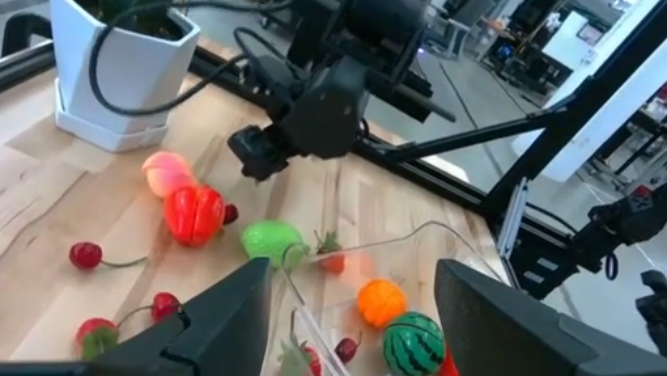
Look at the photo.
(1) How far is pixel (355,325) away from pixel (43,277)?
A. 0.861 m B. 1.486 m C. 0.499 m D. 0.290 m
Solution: D
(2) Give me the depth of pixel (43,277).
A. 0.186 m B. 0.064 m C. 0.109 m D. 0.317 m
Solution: D
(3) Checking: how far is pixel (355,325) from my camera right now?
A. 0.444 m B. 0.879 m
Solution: A
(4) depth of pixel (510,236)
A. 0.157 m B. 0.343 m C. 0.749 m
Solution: C
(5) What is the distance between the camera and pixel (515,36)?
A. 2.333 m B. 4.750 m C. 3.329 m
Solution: B
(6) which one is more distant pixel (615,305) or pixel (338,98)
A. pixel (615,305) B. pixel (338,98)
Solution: A
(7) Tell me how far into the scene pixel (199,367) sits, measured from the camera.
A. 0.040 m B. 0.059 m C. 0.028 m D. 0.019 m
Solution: B
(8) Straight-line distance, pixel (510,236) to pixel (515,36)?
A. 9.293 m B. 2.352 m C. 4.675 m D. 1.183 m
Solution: C
